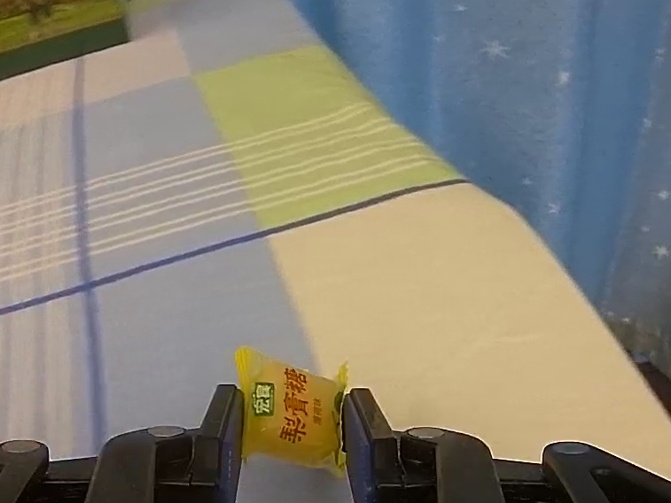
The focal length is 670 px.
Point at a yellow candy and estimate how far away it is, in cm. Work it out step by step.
Position in the image: (292, 406)
Edges: (282, 457), (296, 368)
Size in the image = √((296 - 282)² + (457 - 368)²) = 90 px
True size ≈ 2.1 cm
Depth = focal length · true size / size in the image = 670 · 2.1 / 90 = 15.6 cm
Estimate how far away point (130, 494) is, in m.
0.08
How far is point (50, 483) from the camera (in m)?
0.08
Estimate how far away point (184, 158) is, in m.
0.33
